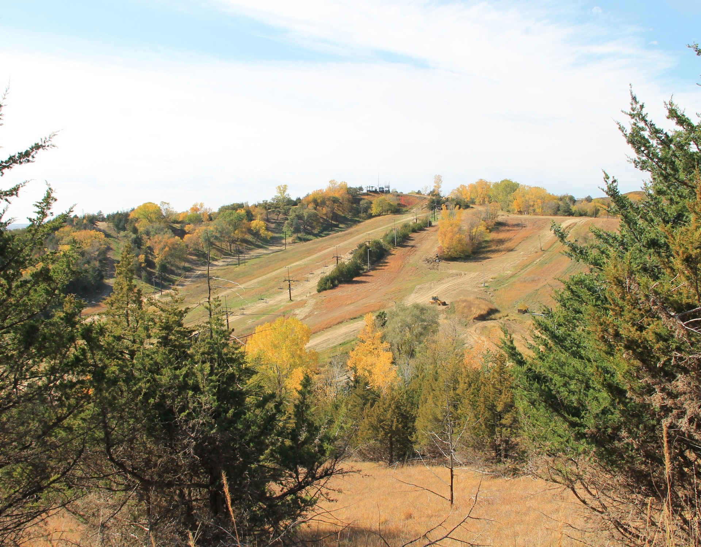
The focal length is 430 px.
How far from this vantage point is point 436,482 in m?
19.3

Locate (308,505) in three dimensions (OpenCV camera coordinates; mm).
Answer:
(-857, 4729, 8742)

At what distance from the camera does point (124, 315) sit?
12.8m

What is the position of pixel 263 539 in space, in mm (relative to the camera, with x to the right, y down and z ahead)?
(-1600, 4907, 7938)

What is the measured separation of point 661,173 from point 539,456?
308 inches

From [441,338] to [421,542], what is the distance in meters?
32.4

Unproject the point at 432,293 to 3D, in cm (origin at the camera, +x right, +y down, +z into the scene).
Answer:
(1274, 302, 6656)

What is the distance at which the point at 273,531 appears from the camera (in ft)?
21.4

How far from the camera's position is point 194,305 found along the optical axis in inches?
2028

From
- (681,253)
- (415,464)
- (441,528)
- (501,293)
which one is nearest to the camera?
(681,253)

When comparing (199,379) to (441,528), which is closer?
(199,379)

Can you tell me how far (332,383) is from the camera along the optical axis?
1475 inches

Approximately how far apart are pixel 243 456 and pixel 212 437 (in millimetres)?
911

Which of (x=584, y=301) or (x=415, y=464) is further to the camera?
(x=415, y=464)

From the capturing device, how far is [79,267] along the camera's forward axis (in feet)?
29.6

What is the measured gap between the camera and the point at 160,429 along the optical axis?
7879 millimetres

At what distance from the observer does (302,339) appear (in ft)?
126

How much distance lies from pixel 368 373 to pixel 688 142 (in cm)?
3163

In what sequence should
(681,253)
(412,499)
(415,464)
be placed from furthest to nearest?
(415,464) > (412,499) > (681,253)

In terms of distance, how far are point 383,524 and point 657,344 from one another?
369 inches

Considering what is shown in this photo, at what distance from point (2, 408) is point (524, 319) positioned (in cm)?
5402

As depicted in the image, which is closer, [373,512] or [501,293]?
[373,512]

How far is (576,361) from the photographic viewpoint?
12500mm
